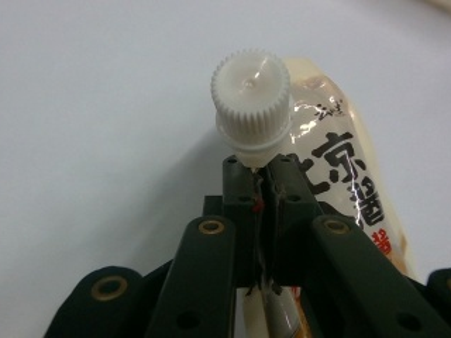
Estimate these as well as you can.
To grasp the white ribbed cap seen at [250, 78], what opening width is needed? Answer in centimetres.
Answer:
Somewhere near 2.0 centimetres.
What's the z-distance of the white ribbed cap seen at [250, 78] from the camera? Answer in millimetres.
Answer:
85 millimetres, roughly.
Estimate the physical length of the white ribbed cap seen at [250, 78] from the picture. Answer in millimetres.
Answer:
That's around 34 millimetres.
